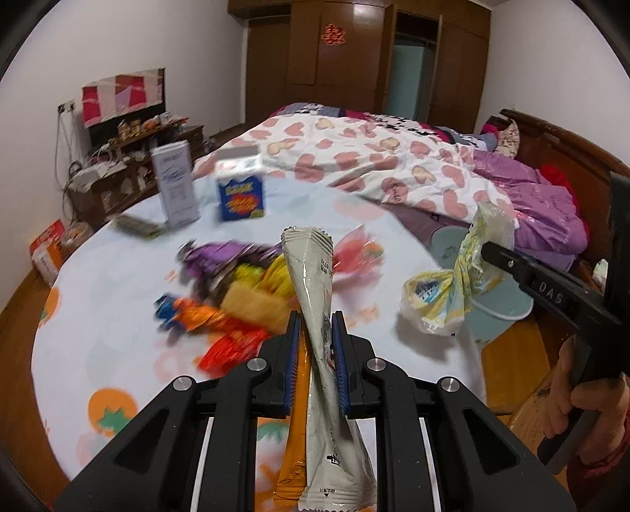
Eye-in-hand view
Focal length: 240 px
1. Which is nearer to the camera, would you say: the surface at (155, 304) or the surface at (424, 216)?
The surface at (155, 304).
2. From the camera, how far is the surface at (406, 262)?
About 30.5 cm.
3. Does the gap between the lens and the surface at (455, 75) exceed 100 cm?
Yes.
